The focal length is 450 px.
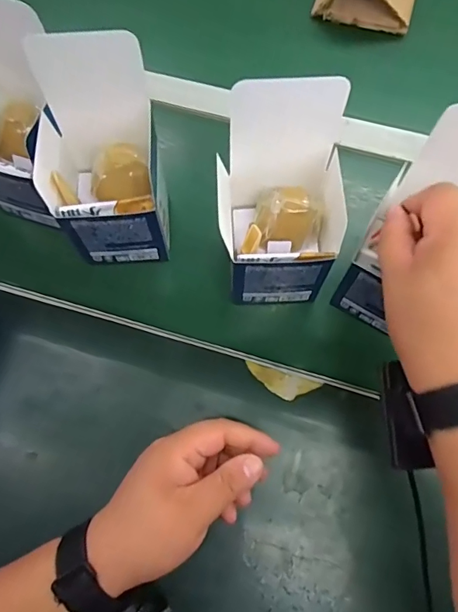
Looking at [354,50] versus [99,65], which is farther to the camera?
[354,50]

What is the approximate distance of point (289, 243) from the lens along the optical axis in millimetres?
387

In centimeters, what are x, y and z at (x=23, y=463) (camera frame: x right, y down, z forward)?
(-17.3, 13.2, 37.7)

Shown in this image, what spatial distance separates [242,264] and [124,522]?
199 millimetres

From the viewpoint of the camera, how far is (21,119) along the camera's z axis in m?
0.406

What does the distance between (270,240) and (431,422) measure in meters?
0.192

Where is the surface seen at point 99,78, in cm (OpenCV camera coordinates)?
(-9.7, -16.9, 33.6)

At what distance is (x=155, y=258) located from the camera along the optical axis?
17.26 inches

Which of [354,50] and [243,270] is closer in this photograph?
[243,270]

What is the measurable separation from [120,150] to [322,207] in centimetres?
17.8

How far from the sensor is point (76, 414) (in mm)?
395

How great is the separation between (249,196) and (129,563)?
0.289 meters

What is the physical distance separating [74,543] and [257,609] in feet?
0.499

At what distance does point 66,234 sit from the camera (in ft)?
1.331

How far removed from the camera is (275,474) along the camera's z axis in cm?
38.3

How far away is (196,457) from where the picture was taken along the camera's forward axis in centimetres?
31.7

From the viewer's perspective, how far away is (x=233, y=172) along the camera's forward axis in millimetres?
371

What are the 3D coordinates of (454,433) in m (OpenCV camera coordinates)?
(0.123, 0.070, 0.245)

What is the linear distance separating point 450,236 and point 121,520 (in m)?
0.264

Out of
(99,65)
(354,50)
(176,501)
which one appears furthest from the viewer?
(354,50)

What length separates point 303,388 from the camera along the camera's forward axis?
40.3 centimetres

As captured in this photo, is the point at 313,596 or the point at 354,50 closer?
the point at 313,596

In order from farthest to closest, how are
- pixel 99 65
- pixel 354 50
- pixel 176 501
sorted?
pixel 354 50 → pixel 99 65 → pixel 176 501
